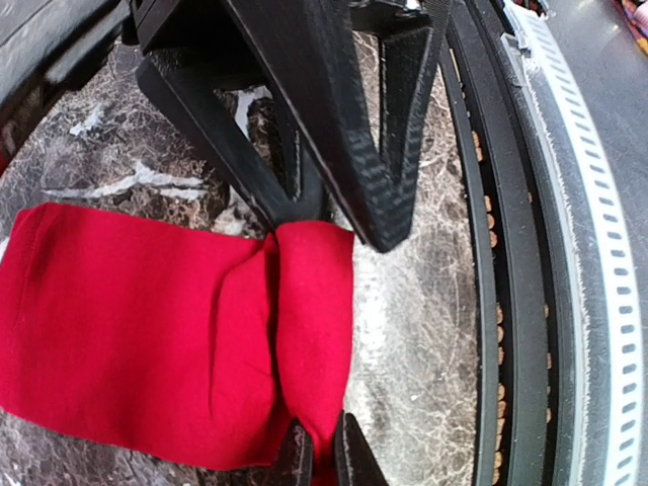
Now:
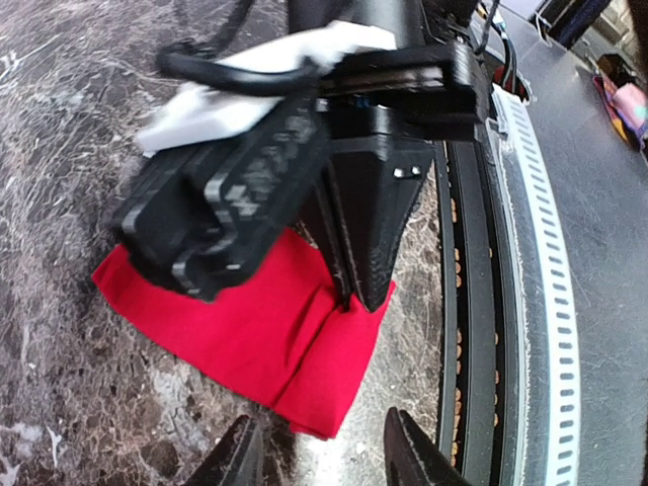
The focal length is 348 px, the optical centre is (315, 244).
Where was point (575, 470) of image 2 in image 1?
[636, 460]
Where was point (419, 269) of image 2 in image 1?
[440, 229]
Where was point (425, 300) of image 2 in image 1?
[452, 271]
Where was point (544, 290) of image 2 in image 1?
[597, 240]
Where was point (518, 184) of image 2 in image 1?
[552, 109]
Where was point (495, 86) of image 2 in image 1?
[506, 1]
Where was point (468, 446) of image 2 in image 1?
[515, 456]
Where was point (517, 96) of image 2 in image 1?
[533, 11]
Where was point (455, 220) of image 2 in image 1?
[480, 158]
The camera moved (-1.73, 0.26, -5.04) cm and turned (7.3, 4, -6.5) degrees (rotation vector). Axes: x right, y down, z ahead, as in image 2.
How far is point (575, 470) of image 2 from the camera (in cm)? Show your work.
In image 1: (636, 460)
Lens distortion: too large to triangulate
Depth ≈ 15.5 cm
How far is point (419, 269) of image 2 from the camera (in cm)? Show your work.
In image 1: (440, 229)
Lens distortion: small
With the camera's turn undone = (440, 229) rotated by (-7.3, -4, 6.5) degrees = (412, 286)
Shift in y = 286 - 269 = 17 px
Pixels from centre = 286 - 244 = 42 px
Depth = (focal length * move down - pixels from centre * move ahead) / shift = (348 * 0.26 - 42 * (-5.04)) / 17 = (90.48 - (-211.68)) / 17 = 302.16 / 17 = 17.8 cm
